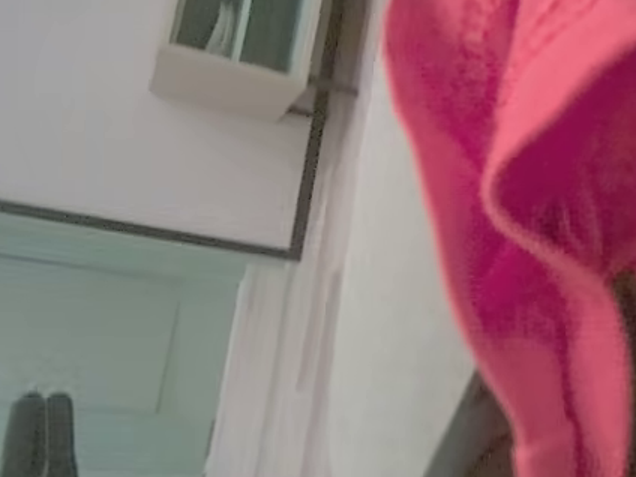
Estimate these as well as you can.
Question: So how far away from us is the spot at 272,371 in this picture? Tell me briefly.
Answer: Depth: 242 cm.

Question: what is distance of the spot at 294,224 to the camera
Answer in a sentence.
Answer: The depth is 248 cm.

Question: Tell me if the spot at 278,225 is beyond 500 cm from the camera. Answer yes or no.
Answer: No

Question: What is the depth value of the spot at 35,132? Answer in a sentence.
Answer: I'd say 234 cm.

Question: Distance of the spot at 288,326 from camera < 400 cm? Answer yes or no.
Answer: Yes

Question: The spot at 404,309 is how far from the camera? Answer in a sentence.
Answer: The spot at 404,309 sits about 42 cm away.

